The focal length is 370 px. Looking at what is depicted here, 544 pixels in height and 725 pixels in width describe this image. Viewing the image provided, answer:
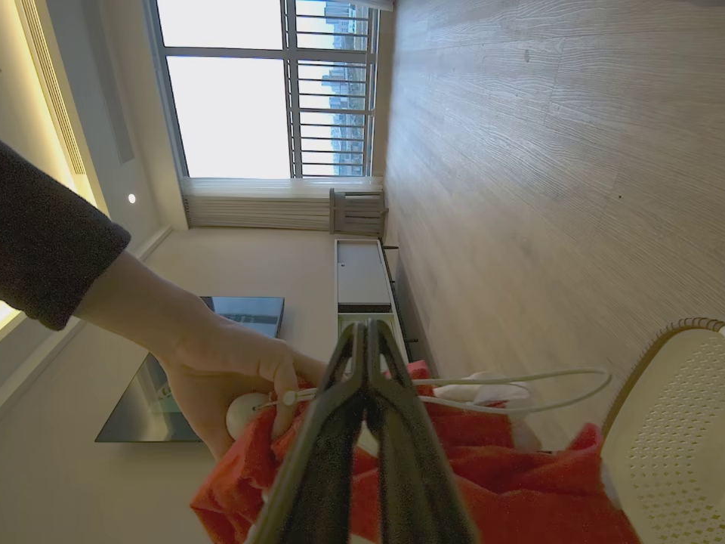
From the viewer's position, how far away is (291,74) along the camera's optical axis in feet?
12.593

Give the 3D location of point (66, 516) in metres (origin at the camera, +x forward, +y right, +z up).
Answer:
(1.531, -1.253, -1.037)

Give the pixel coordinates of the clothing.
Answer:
[531,484]

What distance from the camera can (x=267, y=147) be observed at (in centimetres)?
423.5

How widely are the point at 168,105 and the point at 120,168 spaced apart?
86.8 centimetres

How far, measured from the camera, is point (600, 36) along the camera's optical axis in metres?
0.680

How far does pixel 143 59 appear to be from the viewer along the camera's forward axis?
11.726 ft

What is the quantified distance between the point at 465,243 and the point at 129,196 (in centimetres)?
360.4

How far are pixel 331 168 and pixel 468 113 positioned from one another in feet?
9.725

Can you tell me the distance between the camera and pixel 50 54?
2.692 meters

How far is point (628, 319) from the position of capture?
63.3 centimetres

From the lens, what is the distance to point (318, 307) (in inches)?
110.07

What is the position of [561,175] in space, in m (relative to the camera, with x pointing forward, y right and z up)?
(0.820, 0.441, 0.213)

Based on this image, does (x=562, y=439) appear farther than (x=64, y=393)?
No

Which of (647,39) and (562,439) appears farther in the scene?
(562,439)

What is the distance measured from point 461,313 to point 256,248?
2648 millimetres

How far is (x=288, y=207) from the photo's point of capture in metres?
3.956

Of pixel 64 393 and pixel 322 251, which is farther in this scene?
pixel 322 251
